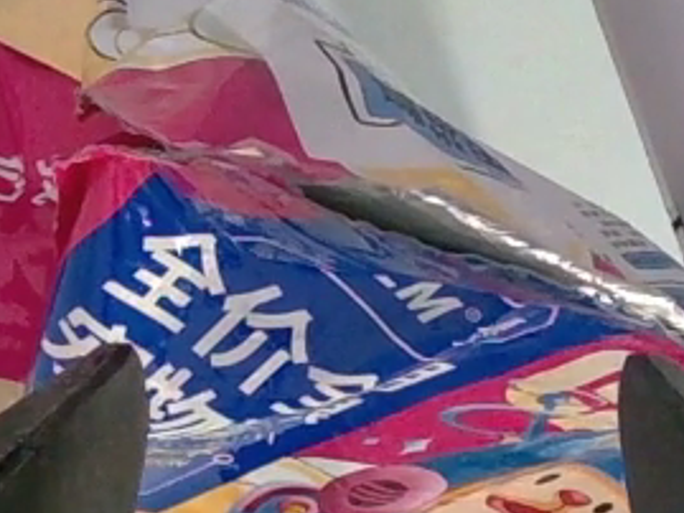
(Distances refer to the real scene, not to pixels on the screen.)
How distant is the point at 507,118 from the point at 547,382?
0.416 metres

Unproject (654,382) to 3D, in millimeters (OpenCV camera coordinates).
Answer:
(37, 15, 129)

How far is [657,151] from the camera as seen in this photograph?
830 mm

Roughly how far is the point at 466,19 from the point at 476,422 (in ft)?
1.296

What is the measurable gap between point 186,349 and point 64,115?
0.109 metres

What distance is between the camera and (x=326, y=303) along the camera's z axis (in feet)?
0.659

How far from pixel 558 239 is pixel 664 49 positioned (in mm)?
636

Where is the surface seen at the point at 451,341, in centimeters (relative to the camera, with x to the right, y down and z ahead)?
(2.1, 1.6, 20.8)

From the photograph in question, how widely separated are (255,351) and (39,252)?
9.2 centimetres

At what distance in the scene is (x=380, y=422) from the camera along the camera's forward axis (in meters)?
0.251

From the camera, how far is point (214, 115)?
0.544 feet

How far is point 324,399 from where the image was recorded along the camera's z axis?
0.218 metres

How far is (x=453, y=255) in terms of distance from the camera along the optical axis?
18.6cm

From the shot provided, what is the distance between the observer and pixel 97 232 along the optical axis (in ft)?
0.618

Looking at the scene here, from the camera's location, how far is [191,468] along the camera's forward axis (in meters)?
0.267

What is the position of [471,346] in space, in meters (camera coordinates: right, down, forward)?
(0.026, 0.018, 0.213)

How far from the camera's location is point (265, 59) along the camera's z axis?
184mm

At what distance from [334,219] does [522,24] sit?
500mm
